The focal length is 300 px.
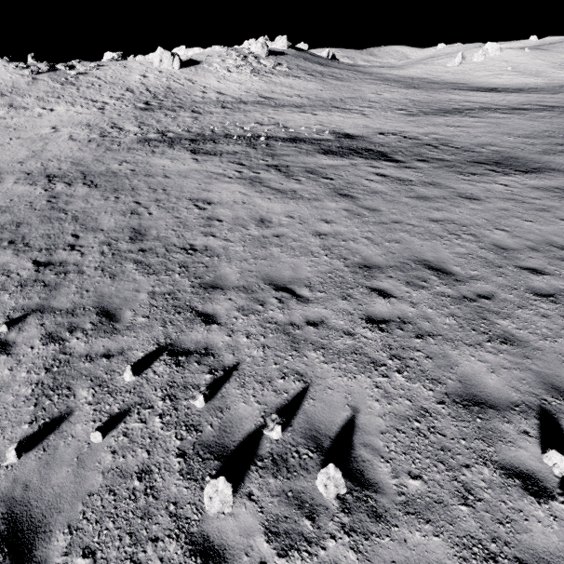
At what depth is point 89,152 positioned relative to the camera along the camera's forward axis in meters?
18.9

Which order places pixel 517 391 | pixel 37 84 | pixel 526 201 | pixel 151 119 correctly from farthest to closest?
1. pixel 37 84
2. pixel 151 119
3. pixel 526 201
4. pixel 517 391

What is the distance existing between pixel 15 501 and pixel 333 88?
49312mm

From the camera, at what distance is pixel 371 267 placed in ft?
26.5

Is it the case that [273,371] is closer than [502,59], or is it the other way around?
[273,371]

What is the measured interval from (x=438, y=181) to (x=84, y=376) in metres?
14.8

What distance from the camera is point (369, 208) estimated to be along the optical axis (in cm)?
1129

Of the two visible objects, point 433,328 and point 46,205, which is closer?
point 433,328

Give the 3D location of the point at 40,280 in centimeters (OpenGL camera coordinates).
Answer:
(-642, 3, -779)

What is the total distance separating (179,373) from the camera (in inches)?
212

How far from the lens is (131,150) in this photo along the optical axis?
757 inches

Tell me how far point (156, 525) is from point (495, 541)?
4.01 m

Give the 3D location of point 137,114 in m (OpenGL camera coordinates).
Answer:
(-14.01, 16.09, -28.83)

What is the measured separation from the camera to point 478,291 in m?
7.16

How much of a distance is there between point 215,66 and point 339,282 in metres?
51.9

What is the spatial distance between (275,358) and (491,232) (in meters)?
8.35

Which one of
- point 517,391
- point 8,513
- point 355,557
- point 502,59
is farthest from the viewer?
point 502,59

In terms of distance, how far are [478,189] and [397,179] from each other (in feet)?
10.6

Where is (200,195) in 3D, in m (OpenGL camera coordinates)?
(-3.46, 3.62, -12.60)

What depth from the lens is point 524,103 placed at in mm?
31174

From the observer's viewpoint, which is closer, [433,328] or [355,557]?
[355,557]

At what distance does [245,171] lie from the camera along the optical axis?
50.1 feet

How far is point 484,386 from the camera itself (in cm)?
508
